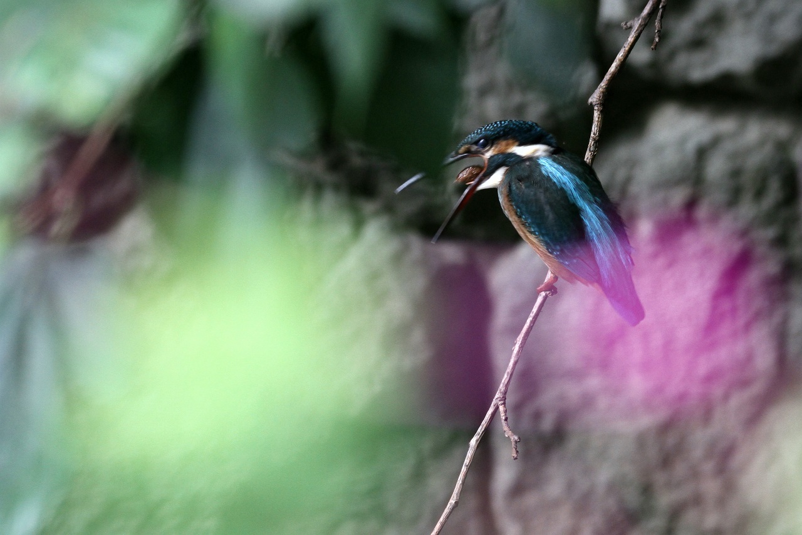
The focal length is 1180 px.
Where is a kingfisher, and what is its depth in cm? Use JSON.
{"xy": [550, 207], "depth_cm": 54.8}
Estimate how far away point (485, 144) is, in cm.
53.7
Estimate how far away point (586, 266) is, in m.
0.555
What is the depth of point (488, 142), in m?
0.538
